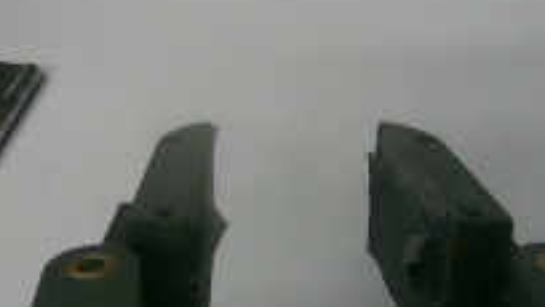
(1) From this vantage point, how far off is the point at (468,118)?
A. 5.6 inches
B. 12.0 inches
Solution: A. 5.6 inches
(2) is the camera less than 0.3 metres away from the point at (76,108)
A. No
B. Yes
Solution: B. Yes
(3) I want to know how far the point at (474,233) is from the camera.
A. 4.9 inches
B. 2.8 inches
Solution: B. 2.8 inches
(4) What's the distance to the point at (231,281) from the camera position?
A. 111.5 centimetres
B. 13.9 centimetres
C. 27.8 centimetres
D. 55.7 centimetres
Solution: B. 13.9 centimetres
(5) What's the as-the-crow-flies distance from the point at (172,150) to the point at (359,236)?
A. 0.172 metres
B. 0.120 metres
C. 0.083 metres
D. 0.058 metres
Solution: D. 0.058 metres
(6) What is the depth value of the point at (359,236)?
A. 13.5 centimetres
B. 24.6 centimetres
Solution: A. 13.5 centimetres
